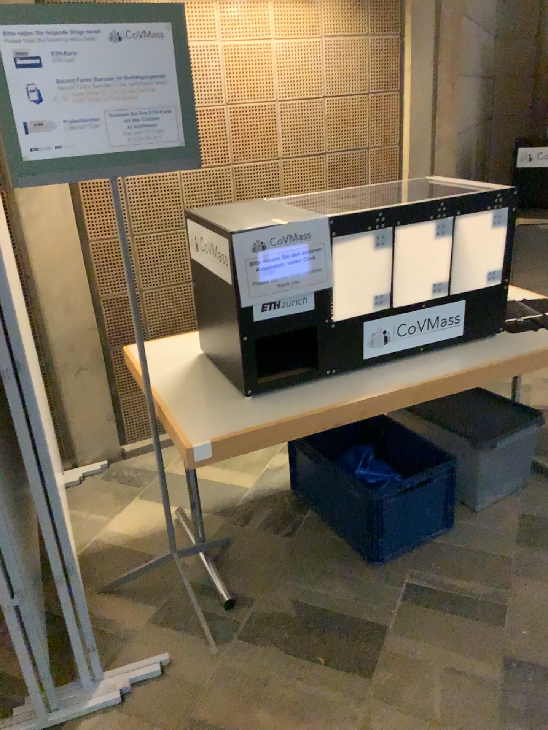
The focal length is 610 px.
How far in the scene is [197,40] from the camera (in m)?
2.53

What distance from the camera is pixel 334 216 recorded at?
5.87 feet

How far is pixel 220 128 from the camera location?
8.99ft

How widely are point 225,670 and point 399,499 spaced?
84cm

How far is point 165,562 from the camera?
2189 mm

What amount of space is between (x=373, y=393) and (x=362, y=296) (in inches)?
12.1

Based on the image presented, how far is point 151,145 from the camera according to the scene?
64.1 inches

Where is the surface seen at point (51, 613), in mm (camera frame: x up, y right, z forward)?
(-851, -735, 2020)

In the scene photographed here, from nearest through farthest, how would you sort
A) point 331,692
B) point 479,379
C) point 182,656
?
1. point 331,692
2. point 182,656
3. point 479,379

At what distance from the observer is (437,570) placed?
2166 millimetres

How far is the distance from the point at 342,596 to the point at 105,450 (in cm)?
144

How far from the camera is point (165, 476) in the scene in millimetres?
2551

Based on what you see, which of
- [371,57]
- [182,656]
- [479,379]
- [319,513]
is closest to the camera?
[182,656]

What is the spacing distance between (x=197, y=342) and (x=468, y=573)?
1.27 metres

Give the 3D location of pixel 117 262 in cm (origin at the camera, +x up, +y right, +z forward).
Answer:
(42, -69, 270)

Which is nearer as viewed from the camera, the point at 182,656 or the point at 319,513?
the point at 182,656

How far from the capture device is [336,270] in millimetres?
1843

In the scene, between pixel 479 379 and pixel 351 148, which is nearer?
pixel 479 379

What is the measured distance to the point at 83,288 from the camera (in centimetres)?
265

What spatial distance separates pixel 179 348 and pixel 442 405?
1103mm

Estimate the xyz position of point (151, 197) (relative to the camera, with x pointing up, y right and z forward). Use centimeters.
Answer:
(71, -54, 270)

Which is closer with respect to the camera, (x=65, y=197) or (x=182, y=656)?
(x=182, y=656)

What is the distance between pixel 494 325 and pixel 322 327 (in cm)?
72
